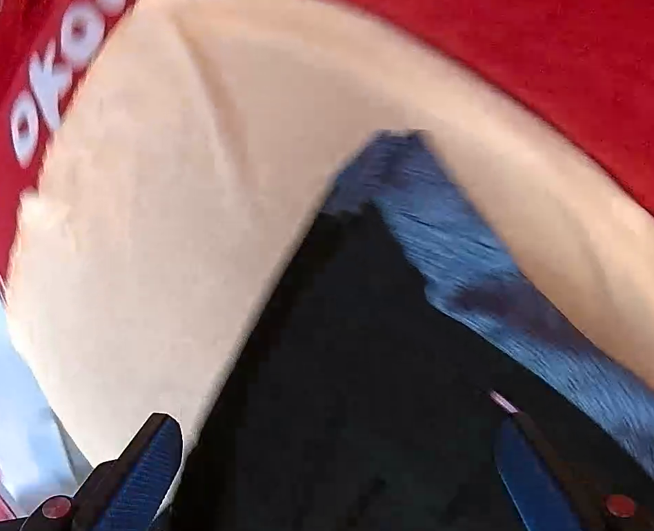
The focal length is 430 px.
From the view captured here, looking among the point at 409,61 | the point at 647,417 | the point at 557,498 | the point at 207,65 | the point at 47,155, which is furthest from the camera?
the point at 47,155

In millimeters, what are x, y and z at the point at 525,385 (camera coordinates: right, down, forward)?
(101, 60, 194)

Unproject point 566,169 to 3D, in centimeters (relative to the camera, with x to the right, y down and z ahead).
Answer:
(12.1, -5.1, 18.8)

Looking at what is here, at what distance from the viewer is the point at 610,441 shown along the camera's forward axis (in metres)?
0.174

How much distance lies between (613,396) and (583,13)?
0.671 ft

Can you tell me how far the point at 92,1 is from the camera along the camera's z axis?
1.214 ft

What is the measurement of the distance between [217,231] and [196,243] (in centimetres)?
1.9

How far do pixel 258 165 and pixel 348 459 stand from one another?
18.4cm

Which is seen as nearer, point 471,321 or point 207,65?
point 471,321

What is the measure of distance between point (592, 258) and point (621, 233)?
0.072ft

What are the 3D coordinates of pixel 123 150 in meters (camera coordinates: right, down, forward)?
(-0.163, -0.095, 0.306)

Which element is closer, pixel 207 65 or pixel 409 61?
pixel 409 61

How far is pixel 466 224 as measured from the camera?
209 millimetres

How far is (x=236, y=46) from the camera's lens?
26.8 centimetres

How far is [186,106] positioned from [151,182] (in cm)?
6.1

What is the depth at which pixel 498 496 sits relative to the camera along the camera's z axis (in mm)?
193

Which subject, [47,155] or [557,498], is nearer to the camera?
[557,498]

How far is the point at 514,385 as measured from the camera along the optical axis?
196mm

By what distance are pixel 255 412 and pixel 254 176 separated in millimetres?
146

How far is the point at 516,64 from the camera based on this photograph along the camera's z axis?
0.188 m

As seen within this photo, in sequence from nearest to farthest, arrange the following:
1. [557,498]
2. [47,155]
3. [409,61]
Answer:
[557,498]
[409,61]
[47,155]

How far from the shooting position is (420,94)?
0.713ft

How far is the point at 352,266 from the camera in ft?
0.759
